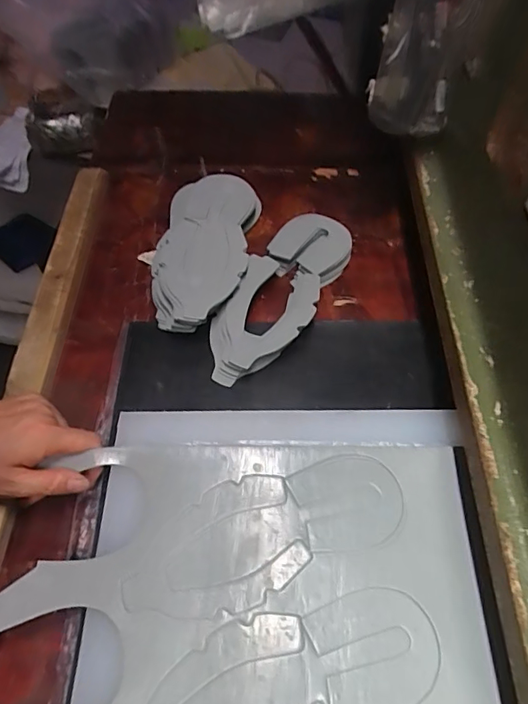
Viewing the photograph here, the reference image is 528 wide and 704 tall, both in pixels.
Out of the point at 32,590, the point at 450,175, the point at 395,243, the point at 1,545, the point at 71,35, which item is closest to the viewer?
the point at 32,590

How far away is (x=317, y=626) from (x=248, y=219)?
1.313ft

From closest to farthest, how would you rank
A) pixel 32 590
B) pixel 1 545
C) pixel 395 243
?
1. pixel 32 590
2. pixel 1 545
3. pixel 395 243

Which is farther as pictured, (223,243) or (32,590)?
(223,243)

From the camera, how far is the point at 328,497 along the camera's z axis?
37.7cm

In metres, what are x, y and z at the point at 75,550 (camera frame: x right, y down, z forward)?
(-0.146, 0.154, 0.377)

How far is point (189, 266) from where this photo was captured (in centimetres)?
47.8

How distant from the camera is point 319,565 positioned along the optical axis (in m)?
0.351

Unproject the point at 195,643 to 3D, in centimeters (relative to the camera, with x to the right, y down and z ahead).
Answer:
(-4.6, 19.2, 32.1)

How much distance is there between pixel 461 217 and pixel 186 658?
1.347 feet

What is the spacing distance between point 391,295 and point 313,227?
117 mm

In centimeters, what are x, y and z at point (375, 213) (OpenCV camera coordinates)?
(13.8, -17.1, 60.2)

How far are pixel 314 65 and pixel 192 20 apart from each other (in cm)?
26.5

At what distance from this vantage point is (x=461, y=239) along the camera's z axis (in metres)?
0.426

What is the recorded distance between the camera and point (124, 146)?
0.689 metres

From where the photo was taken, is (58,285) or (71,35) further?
(71,35)

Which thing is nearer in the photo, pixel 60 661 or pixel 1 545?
pixel 60 661

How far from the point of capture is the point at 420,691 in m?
0.307

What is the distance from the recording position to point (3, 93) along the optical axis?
959mm

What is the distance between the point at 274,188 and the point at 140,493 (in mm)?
406

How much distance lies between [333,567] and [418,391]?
17.2 centimetres

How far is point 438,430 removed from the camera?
15.80 inches

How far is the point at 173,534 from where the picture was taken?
0.362 m
